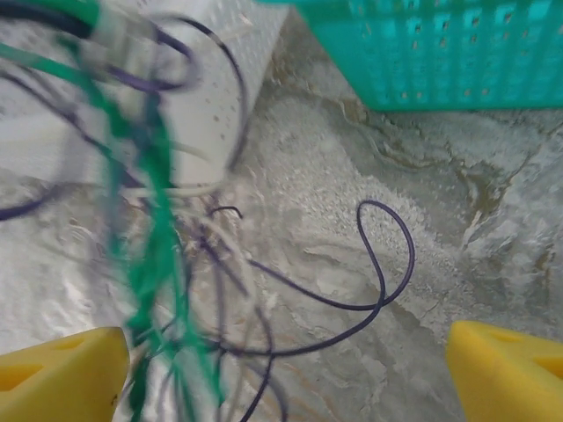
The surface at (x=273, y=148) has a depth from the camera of 0.239 meters.
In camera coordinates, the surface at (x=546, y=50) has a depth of 0.138 meters.
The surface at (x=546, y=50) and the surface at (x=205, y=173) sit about 0.180 meters from each other.
